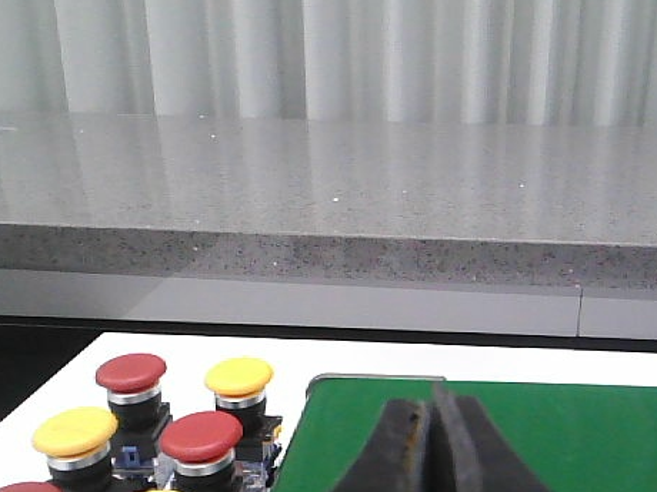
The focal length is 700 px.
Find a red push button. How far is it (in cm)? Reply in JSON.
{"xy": [202, 437], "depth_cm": 34.1}
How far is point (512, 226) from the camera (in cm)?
59.5
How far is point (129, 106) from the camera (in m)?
1.10
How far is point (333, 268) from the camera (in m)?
0.58
